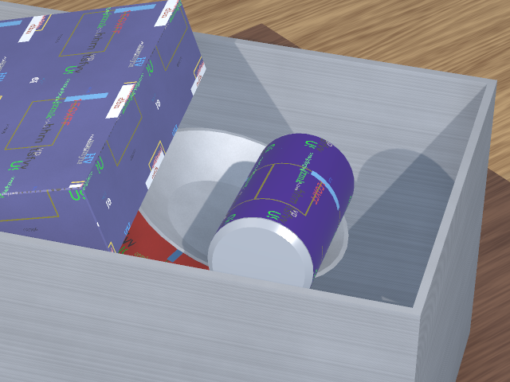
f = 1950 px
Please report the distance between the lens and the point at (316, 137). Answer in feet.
4 feet

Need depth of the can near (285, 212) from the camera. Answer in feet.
4 feet

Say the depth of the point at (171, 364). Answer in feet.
4 feet

